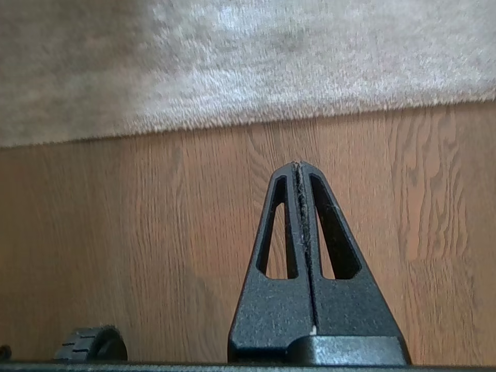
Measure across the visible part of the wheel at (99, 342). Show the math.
True span ≈ 9.8 cm
Edge pixels: (62, 343), (123, 342)
Span in the image = √((123 - 62)² + (343 - 342)²) = 61 px
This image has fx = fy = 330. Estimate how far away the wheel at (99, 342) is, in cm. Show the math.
Depth = focal length × true span / span in the image = 330 × 9.8 / 61 = 53.0 cm
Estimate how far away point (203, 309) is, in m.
0.596
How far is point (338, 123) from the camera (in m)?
0.597
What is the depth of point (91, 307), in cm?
60.8
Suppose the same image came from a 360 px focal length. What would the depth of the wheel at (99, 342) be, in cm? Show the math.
Depth = focal length × true span / span in the image = 360 × 9.8 / 61 = 57.8 cm
